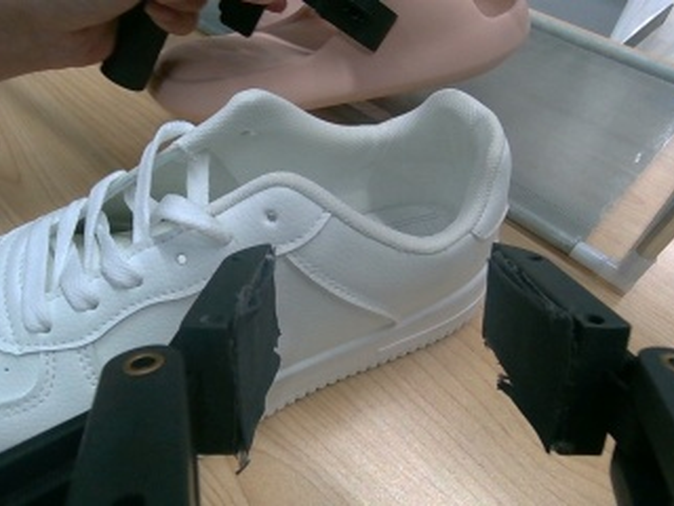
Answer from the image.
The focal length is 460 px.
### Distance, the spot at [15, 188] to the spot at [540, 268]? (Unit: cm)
Estimated: 30.6 centimetres.

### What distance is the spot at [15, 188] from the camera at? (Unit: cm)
Looks like 27.9 centimetres.

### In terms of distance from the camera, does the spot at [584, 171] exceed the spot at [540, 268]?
Yes.

